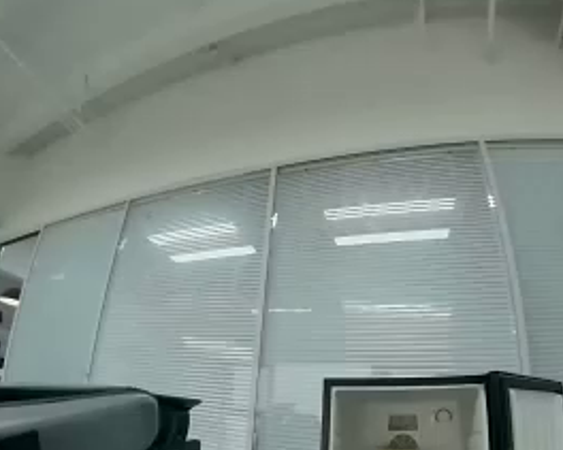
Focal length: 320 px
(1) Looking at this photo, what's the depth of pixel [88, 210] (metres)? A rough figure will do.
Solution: Pixel [88, 210] sits about 2.40 m away.
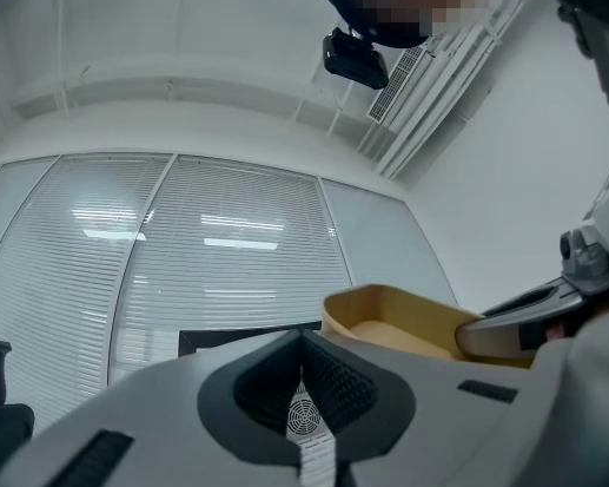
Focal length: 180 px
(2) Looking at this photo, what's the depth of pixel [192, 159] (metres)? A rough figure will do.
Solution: Pixel [192, 159] sits about 1.07 m away.
